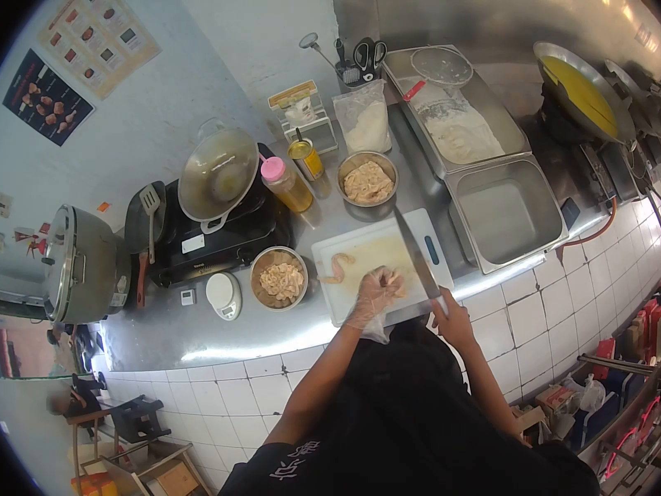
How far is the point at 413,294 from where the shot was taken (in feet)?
2.321

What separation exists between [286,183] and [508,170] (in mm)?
625

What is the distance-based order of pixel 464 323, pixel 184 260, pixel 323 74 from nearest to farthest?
pixel 464 323
pixel 323 74
pixel 184 260

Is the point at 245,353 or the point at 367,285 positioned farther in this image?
the point at 245,353

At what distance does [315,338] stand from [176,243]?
0.557m

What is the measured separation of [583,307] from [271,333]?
2032mm

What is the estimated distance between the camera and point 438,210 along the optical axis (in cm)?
78.1

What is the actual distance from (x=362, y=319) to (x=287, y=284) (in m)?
0.272

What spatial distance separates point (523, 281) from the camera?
1288 millimetres

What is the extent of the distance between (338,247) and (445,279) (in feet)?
1.009

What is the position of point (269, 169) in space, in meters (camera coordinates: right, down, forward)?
(-0.147, -0.185, 0.569)

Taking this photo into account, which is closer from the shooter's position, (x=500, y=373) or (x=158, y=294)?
(x=158, y=294)

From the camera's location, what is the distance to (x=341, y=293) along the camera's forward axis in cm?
68.3

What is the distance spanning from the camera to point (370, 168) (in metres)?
0.713

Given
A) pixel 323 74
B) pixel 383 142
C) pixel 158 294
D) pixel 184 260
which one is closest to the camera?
pixel 323 74

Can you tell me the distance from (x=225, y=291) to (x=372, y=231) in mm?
483

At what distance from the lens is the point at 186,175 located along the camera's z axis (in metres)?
0.650

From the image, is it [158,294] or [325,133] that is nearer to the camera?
[325,133]

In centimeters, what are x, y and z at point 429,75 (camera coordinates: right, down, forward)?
(34.5, -62.0, 70.0)

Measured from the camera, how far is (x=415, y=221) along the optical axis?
2.223 feet

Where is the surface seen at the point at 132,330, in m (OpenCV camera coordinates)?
(-0.902, 0.373, 0.839)

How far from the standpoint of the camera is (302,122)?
2.149ft

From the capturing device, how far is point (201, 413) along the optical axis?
1.608 meters
